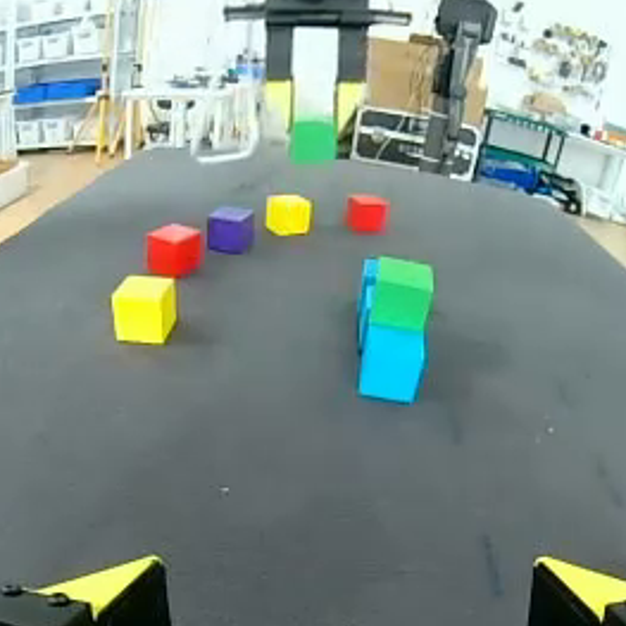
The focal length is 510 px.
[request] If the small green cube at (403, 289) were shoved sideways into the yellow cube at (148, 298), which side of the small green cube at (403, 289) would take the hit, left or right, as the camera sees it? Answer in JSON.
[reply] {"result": "left"}
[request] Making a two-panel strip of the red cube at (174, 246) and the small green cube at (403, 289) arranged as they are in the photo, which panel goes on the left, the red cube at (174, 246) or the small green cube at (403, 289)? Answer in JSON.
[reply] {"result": "the red cube"}
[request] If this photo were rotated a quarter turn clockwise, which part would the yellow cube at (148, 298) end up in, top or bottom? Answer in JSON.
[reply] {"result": "top"}
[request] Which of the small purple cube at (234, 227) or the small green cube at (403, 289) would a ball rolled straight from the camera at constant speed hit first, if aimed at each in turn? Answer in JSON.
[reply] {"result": "the small green cube"}
